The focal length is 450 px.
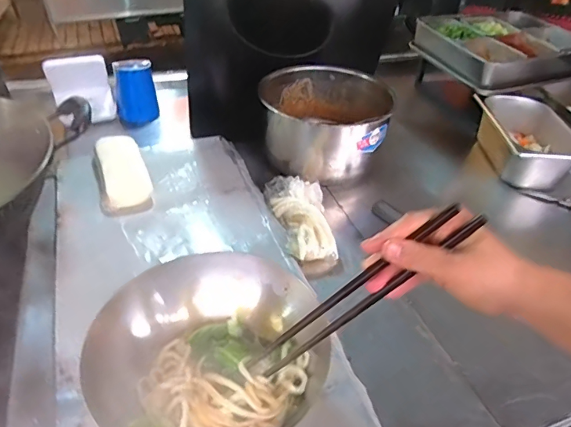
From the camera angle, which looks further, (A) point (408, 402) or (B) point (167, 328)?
(A) point (408, 402)

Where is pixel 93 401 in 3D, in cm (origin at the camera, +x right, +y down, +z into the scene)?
(-17.4, 17.0, 41.1)

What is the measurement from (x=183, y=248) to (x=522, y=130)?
77.3cm

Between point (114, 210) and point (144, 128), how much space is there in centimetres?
30.7

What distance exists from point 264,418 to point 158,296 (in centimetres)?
16.3

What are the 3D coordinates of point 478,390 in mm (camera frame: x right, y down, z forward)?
(230, 211, 539)

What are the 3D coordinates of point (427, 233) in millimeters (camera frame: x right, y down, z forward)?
(115, 16, 366)

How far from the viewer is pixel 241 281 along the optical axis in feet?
1.79

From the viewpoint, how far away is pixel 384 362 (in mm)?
565

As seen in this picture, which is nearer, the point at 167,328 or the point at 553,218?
the point at 167,328

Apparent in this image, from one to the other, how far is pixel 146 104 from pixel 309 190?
1.387ft

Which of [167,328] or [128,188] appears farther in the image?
[128,188]

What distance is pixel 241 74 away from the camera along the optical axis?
1.02 meters

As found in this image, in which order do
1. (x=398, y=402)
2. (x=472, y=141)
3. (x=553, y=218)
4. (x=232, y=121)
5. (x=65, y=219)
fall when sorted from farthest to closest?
(x=472, y=141), (x=232, y=121), (x=553, y=218), (x=65, y=219), (x=398, y=402)

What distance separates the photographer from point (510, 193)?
866 millimetres

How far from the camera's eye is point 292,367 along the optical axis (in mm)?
475

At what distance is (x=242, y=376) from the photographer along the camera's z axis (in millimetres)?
422

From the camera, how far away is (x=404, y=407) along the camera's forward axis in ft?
1.73

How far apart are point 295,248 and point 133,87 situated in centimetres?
51.9

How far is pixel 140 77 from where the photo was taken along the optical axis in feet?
3.06

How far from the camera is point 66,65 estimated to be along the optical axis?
2.891 ft

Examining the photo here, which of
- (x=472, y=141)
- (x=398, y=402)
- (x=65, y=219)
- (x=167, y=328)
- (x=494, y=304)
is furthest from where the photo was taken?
(x=472, y=141)

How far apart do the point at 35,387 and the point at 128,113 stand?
60.0 cm
